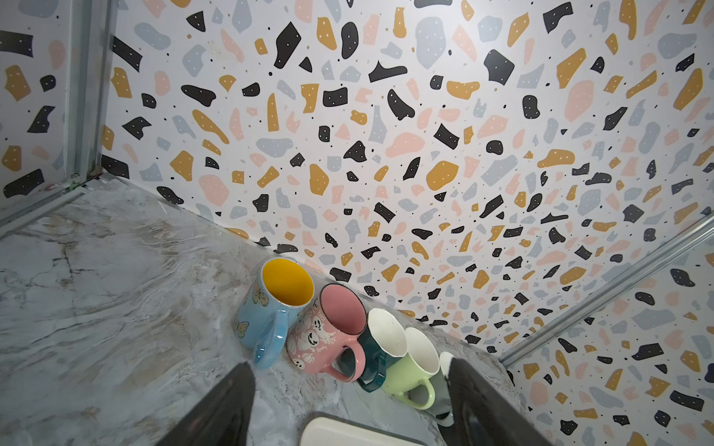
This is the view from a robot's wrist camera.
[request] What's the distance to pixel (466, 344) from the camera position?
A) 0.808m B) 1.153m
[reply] A)
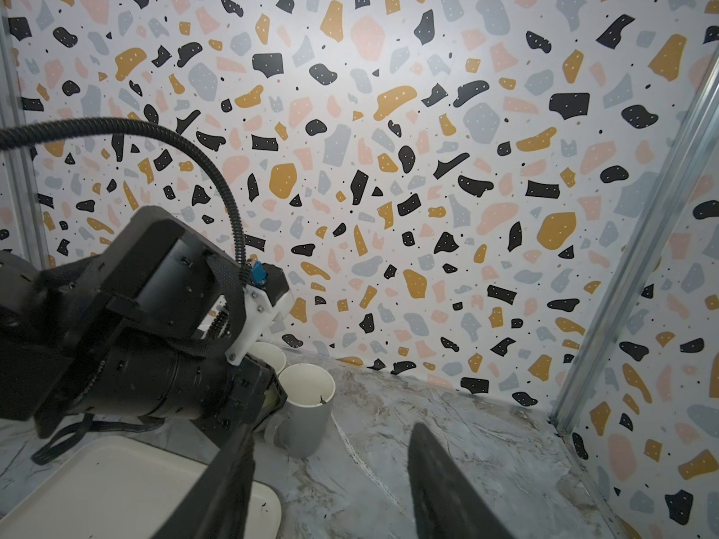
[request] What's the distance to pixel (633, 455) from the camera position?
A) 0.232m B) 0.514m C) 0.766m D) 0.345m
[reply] B)
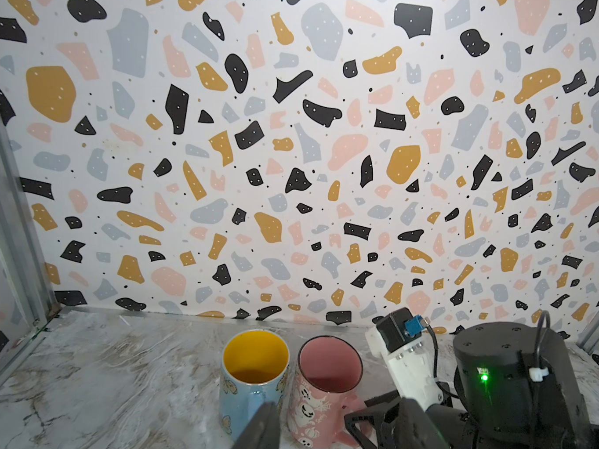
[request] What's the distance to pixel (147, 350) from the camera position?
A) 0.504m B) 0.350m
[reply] A)
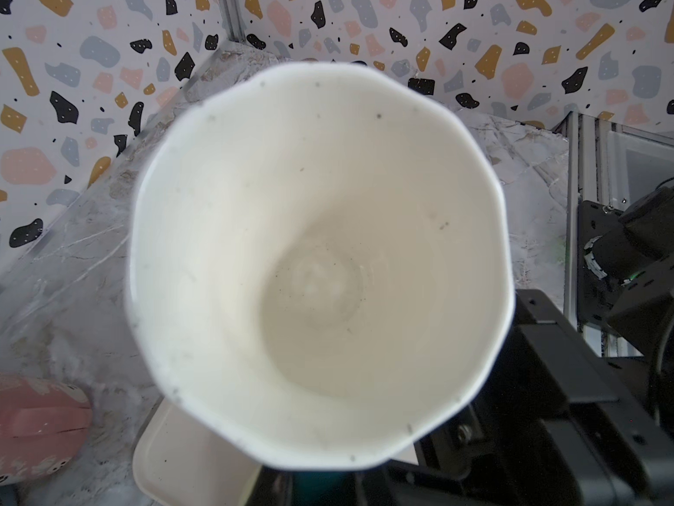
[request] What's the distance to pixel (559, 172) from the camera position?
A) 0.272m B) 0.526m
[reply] B)
